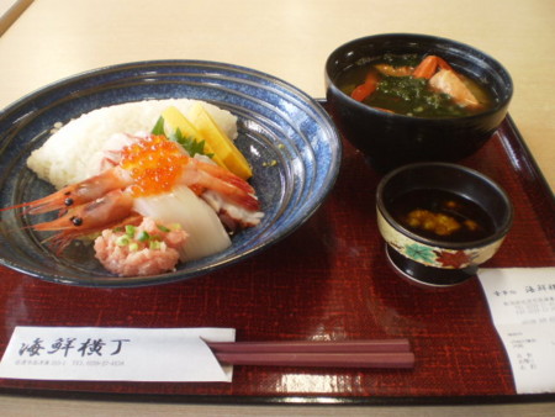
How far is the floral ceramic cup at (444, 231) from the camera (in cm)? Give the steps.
Edge pixels: (376, 219), (512, 219)
True span ≈ 9.0 cm
Apparent span = 512 - 376 = 136 px
Focal length ≈ 580 px
Depth = focal length × true span / apparent span = 580 × 9.0 / 136 = 38.4 cm
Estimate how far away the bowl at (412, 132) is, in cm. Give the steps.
Edge pixels: (326, 95), (512, 95)
True span ≈ 14.8 cm
Apparent span = 512 - 326 = 186 px
Depth = focal length × true span / apparent span = 580 × 14.8 / 186 = 46.2 cm
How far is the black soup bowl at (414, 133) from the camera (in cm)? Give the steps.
Edge pixels: (325, 93), (513, 93)
True span ≈ 14.9 cm
Apparent span = 513 - 325 = 188 px
Depth = focal length × true span / apparent span = 580 × 14.9 / 188 = 46.0 cm
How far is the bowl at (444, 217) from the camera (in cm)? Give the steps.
Edge pixels: (376, 220), (512, 220)
True span ≈ 9.0 cm
Apparent span = 512 - 376 = 136 px
Depth = focal length × true span / apparent span = 580 × 9.0 / 136 = 38.4 cm
